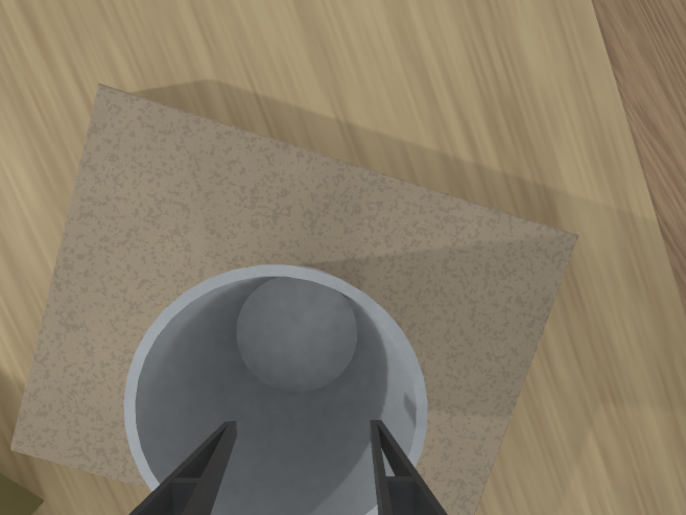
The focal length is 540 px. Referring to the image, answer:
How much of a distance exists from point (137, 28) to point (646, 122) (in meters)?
0.233

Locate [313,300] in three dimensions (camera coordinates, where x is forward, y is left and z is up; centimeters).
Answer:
(22.4, 1.2, -1.8)

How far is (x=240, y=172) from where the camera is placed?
0.725 ft

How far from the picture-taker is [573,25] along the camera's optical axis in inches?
9.47

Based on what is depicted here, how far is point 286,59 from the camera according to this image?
24.0 cm

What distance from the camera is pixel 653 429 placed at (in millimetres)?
264

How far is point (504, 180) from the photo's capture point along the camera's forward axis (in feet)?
0.814

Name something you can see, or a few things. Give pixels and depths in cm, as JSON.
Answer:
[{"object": "cup", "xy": [278, 399], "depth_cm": 22.1}, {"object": "box", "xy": [281, 207], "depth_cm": 22.3}]

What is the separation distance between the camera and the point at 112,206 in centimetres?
22.2

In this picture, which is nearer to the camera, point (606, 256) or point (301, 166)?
point (301, 166)

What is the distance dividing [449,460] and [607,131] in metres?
0.165

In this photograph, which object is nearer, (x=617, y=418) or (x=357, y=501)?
(x=357, y=501)

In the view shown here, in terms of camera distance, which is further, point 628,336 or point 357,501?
point 628,336

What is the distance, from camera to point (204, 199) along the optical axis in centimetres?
22.2

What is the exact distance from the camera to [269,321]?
0.225m

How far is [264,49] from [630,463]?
26.4 cm

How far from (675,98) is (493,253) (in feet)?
0.372

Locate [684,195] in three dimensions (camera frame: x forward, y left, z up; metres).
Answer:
(0.252, -0.158, 0.029)
